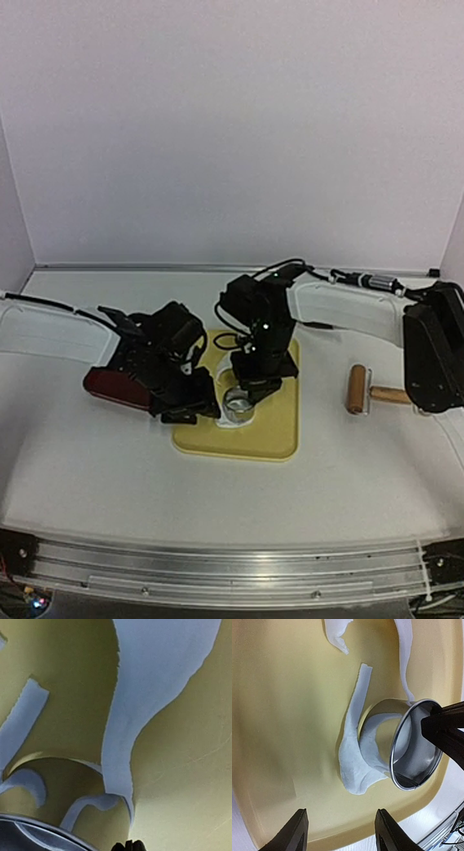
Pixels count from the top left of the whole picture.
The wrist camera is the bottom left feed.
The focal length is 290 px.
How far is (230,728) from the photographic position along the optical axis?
0.294 ft

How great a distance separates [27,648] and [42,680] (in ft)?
0.038

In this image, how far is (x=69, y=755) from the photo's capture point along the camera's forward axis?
0.347 ft

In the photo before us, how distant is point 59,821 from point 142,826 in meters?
0.049

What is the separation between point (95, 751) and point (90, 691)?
0.88 inches

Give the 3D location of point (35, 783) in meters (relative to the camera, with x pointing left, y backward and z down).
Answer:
(0.027, -0.094, 0.016)

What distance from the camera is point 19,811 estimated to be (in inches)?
3.21

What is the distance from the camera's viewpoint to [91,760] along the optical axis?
0.105m

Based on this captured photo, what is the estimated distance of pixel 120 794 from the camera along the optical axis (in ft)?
0.352

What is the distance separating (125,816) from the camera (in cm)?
10.7

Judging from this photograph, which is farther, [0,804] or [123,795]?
[123,795]

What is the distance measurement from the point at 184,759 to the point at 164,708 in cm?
2.1

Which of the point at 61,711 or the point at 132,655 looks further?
the point at 61,711

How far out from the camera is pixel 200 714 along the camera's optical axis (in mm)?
89

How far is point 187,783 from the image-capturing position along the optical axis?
104 mm

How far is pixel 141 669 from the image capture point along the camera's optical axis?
0.079 metres

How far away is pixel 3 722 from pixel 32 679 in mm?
23

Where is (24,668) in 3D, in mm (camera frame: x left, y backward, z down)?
(30, -91, -22)

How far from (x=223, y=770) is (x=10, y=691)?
80 mm

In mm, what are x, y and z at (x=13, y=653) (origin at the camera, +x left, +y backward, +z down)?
(34, -89, -26)

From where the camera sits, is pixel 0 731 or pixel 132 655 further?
pixel 0 731
